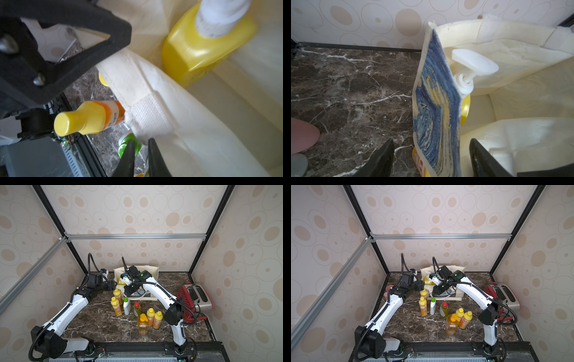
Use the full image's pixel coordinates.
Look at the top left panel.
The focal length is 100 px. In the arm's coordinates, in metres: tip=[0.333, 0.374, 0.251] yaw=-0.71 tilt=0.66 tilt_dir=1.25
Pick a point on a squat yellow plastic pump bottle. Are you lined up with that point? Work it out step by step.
Squat yellow plastic pump bottle: at (198, 50)
Going straight down, the gripper lands at: (142, 143)
Offset right in the image ≈ 0.059 m
Offset up in the image ≈ 0.091 m
Image right, in the arm's axes = (cos(yaw), sin(yaw)) = (cos(-0.71), sin(-0.71)) = (0.758, -0.652)
Image up, in the arm's axes = (-sin(yaw), cos(yaw)) = (0.652, 0.758)
Move = offset right · image right + offset up · image up = 0.059 · (0.758, -0.652) + 0.091 · (0.652, 0.758) = (0.104, 0.031) m
New position = tip + move = (0.333, 0.374) + (0.104, 0.031) = (0.437, 0.405) m
Distance to move = √(0.104² + 0.031²) = 0.109 m
Lined up (within 0.02 m)? 0.109 ≥ 0.02, so no
